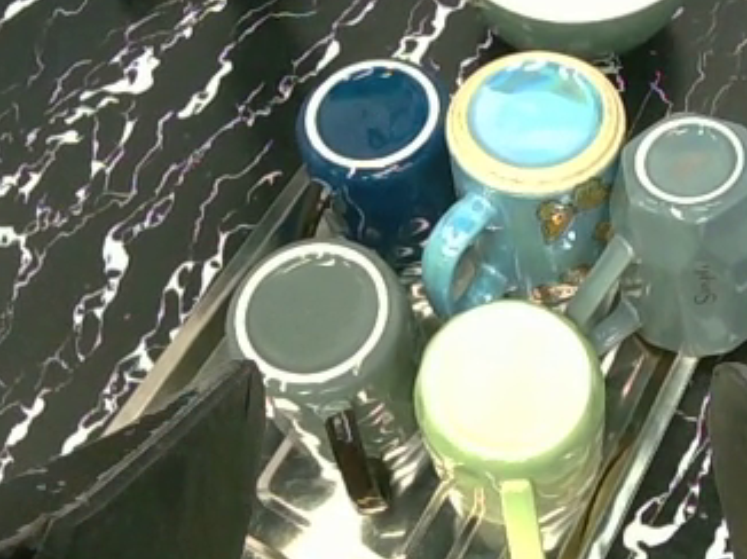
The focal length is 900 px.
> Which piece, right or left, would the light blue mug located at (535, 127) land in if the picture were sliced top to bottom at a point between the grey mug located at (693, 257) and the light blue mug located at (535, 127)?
left
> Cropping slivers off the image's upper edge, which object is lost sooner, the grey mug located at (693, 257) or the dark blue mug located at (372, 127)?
the dark blue mug
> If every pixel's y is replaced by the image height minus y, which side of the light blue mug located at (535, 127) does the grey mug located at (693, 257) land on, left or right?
right
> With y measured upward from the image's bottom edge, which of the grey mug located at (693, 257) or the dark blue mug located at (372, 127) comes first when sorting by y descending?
the dark blue mug
